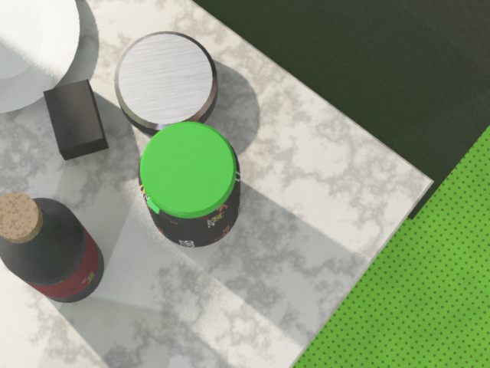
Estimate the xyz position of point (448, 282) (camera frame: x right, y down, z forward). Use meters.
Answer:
(0.292, 0.141, 1.668)

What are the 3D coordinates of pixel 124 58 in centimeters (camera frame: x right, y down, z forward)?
(-9.9, -10.3, 95.7)

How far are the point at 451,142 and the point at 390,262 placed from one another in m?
0.419

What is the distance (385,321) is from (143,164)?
2.922ft

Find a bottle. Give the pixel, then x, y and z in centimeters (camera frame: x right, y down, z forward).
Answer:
[48, 248], at (-13.2, 4.3, 78.3)

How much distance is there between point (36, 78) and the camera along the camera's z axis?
0.977m

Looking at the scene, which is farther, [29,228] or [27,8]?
[27,8]

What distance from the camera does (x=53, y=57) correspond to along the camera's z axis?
0.981m

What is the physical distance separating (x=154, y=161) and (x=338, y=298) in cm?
21.3

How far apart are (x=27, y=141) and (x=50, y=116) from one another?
0.143 ft

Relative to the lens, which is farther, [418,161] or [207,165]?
[418,161]

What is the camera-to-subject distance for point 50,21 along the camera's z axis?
3.252 ft

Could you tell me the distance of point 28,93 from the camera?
97.2cm

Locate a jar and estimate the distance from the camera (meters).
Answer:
[191,183], 0.832 meters

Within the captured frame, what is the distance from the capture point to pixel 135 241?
0.960 m

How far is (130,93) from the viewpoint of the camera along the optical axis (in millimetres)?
950

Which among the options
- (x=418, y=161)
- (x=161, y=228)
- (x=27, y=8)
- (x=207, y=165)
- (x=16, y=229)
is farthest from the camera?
(x=418, y=161)

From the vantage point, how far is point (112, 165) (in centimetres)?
97.4

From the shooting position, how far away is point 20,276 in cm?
81.3
